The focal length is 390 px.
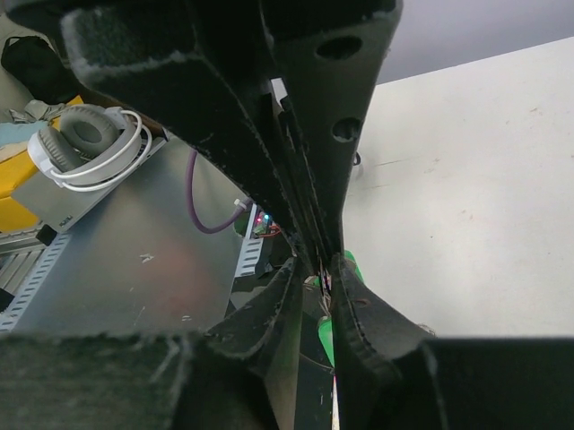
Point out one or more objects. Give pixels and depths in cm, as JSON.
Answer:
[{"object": "bare metal shelf", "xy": [145, 269], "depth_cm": 53.4}]

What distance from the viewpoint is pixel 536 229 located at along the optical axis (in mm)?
353

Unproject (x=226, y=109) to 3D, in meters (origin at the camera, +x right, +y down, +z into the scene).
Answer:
(-0.012, -0.021, 0.080)

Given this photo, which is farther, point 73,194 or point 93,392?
point 73,194

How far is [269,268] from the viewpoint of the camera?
44.9 centimetres

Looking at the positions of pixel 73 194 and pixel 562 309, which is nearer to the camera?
pixel 562 309

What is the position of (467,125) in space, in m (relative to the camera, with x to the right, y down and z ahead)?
(0.237, -0.117, 0.489)

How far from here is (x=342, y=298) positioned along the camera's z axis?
0.099 m

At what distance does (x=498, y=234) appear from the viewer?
1.203ft

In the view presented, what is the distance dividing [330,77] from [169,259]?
0.488 m

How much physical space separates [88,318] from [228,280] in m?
0.197

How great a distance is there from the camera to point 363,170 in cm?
50.4

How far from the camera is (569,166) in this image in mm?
388

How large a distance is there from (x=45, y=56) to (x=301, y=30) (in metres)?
2.996

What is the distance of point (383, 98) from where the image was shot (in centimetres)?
60.1

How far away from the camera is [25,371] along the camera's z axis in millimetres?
33

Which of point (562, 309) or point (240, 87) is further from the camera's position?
point (562, 309)

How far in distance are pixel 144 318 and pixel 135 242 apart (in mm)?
147
